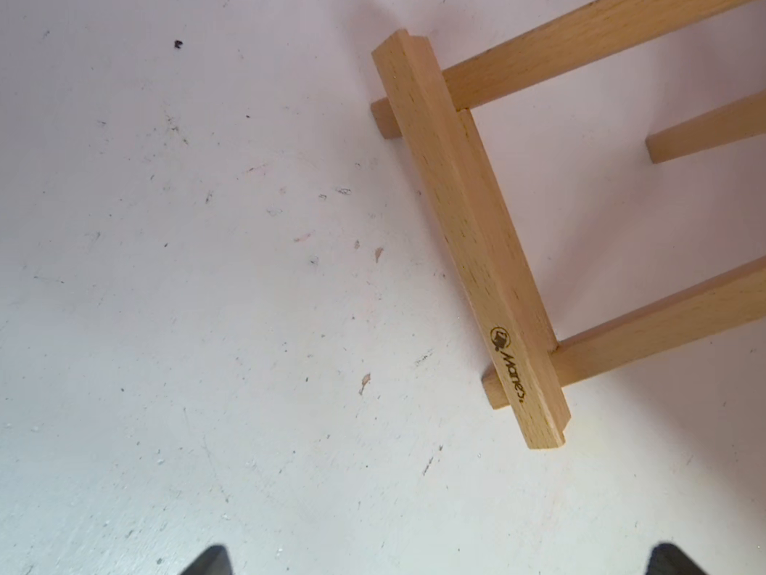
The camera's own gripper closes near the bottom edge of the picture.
Prompt: What's the move from fingertips to the stouter easel seen at (424, 110), per gripper axis? Use a full sentence.
Response: That's 0.3 in to the left, 2.4 in up and 6.4 in forward.

